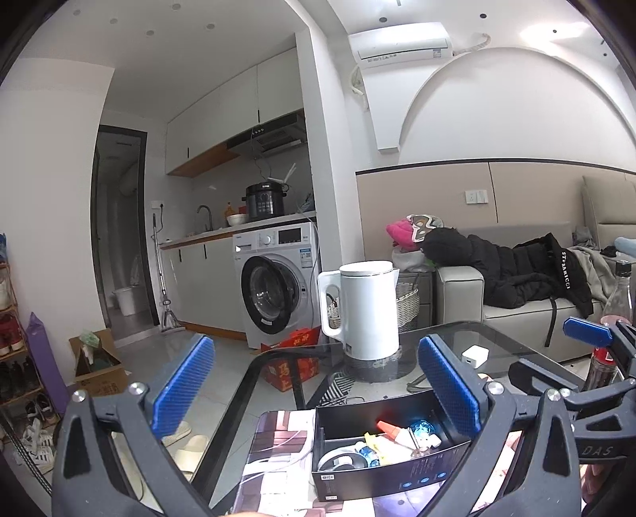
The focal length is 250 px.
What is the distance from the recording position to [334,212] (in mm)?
1314

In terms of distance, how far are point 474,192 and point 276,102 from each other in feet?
5.259

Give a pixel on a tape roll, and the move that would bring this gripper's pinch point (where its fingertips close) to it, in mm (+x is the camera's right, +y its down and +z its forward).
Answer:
(338, 461), offset (23, 173, 64)

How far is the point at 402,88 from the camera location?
1.446 metres

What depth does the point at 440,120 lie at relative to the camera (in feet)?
4.721

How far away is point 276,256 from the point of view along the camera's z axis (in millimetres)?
1439

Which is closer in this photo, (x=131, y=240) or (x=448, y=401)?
(x=448, y=401)

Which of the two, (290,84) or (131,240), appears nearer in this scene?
(290,84)

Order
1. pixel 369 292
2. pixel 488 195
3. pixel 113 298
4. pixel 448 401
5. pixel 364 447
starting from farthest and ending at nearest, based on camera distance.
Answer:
pixel 113 298
pixel 488 195
pixel 369 292
pixel 364 447
pixel 448 401

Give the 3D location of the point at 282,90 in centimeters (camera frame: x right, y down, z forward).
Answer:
(-26.6, -133.7, 152.3)

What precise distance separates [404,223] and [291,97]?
123.1 cm

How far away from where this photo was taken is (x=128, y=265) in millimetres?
3020

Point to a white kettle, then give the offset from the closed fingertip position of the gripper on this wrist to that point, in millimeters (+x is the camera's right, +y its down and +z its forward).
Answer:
(370, 308), offset (122, 65, 410)

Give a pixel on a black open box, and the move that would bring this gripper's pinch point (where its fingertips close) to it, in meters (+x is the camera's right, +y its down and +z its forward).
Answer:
(394, 465), offset (0.083, 0.179, 0.054)

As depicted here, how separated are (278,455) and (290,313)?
42.96 inches

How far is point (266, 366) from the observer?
1.903 ft

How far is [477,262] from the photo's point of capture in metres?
1.007

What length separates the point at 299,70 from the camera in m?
1.244

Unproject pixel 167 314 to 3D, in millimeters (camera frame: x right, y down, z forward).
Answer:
(-1514, 503, 2109)

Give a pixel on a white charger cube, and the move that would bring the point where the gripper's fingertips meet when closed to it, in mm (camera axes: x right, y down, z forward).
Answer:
(475,355), offset (342, 160, 287)

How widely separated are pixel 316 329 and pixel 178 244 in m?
1.637
